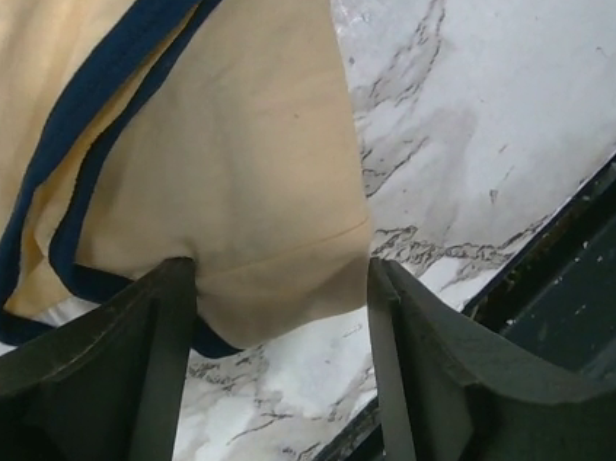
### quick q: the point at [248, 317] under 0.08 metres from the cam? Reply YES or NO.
NO

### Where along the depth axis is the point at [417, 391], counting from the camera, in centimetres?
Roughly 9.0 centimetres from the viewpoint.

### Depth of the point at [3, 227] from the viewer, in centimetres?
Estimated at 13.3 centimetres.

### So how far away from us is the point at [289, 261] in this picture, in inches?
Approximately 6.3 inches.

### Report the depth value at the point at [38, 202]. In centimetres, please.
About 13.2 centimetres from the camera.

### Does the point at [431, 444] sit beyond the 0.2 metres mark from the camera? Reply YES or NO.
NO

